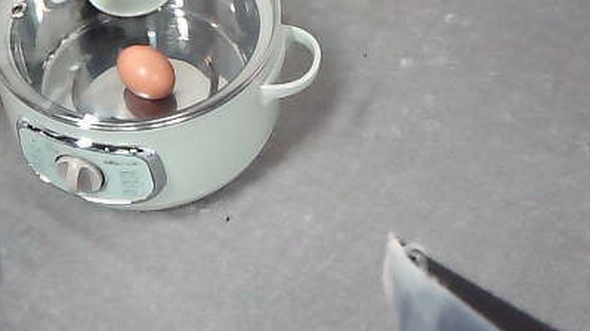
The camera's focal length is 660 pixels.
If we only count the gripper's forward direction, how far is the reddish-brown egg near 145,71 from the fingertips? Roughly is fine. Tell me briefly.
Roughly 427 millimetres.
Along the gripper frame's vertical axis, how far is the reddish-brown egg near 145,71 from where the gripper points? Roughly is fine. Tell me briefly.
The gripper should go 87 millimetres down.
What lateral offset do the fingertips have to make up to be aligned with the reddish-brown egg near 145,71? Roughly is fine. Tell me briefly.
Around 50 millimetres to the left.
